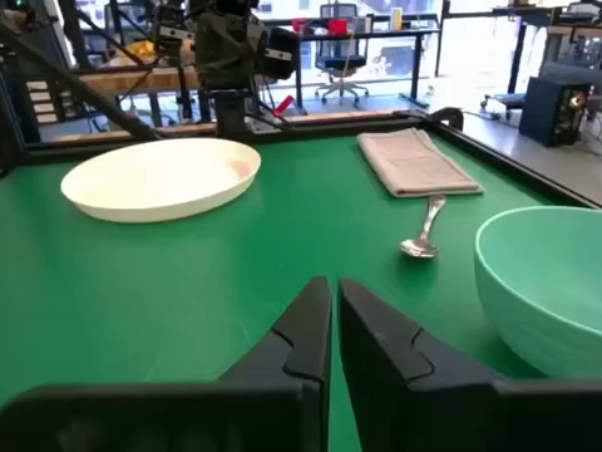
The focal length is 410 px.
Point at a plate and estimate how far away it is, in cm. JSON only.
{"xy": [159, 181], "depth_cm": 53.3}
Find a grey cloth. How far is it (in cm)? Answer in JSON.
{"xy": [415, 170], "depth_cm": 51.0}
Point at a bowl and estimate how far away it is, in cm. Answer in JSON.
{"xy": [591, 276], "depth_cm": 27.5}
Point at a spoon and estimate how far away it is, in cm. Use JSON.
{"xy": [415, 246], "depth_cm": 35.0}
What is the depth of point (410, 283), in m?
0.323
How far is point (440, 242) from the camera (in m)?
0.371
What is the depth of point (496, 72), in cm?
360.8
